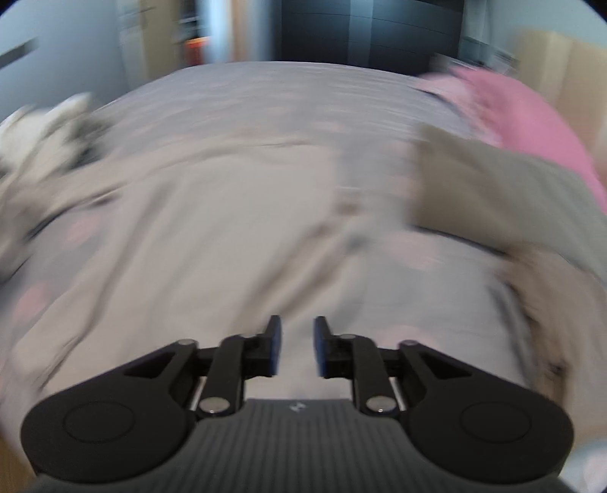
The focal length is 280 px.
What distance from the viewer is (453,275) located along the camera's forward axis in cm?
30.3

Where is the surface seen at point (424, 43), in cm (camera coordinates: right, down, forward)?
(102.6, -174.8, 168.0)

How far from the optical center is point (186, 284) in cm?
29.1

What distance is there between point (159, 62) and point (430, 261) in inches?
107.46

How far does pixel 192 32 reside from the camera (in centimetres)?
291.5

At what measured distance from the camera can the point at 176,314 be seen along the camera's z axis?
26.6cm

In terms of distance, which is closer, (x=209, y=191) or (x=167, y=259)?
(x=167, y=259)

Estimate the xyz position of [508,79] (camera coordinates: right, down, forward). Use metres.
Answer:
(0.693, -0.582, 0.606)

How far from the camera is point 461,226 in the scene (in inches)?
13.55

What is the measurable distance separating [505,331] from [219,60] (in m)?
4.122

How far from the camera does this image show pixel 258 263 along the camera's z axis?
31.3 cm

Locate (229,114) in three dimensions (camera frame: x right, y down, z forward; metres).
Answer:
(-0.188, -0.368, 0.660)

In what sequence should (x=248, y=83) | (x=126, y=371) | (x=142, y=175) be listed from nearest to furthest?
(x=126, y=371) → (x=142, y=175) → (x=248, y=83)

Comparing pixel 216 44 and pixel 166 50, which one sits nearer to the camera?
pixel 166 50

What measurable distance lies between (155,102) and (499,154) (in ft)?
3.496

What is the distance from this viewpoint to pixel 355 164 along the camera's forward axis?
1.551 feet

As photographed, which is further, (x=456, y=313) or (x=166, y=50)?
(x=166, y=50)

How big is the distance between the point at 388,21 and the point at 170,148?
225.6 centimetres

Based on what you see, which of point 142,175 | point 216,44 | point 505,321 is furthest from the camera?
point 216,44

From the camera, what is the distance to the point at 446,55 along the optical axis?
1687 mm

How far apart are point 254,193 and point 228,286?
6.58 inches

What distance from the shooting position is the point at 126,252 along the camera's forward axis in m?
0.321

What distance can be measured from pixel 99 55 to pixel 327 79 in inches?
72.52
